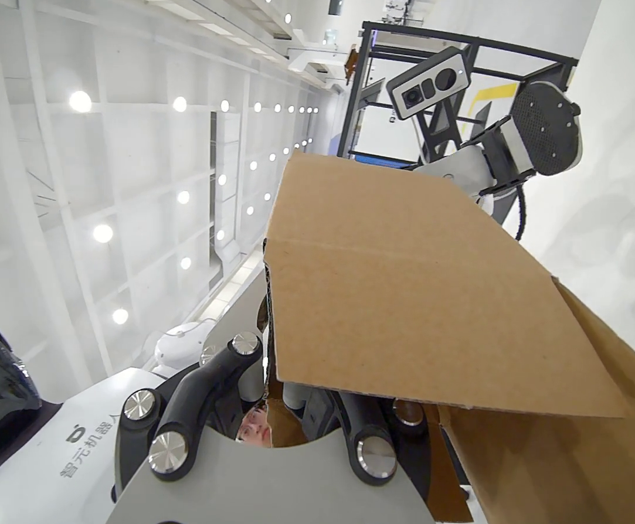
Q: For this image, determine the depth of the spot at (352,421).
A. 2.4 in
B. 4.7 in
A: A
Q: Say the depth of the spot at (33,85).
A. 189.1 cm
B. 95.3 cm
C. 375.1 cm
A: A
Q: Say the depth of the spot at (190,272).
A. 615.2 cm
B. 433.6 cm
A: B
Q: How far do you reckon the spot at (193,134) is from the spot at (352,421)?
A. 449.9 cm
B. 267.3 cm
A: A
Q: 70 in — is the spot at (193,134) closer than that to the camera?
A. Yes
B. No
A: B
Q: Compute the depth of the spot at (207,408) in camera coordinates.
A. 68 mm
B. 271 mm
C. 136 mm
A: A
